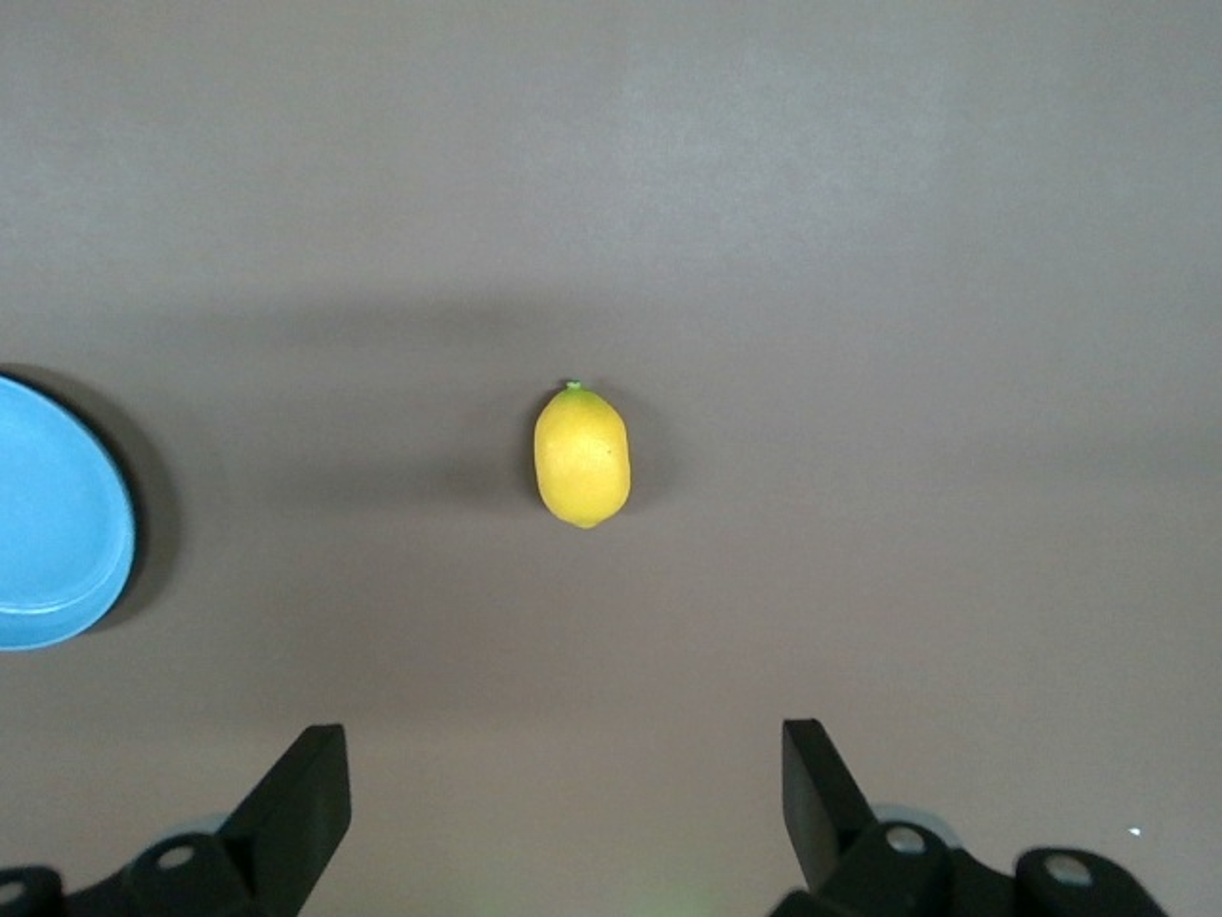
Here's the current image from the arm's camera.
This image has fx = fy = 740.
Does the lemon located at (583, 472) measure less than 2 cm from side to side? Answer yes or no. No.
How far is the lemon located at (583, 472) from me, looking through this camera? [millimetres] About 447 mm.
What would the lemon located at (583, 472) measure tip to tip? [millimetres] About 89 mm.
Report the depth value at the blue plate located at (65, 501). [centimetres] About 49.7 cm.
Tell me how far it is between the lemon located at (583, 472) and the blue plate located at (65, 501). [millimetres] About 358 mm.
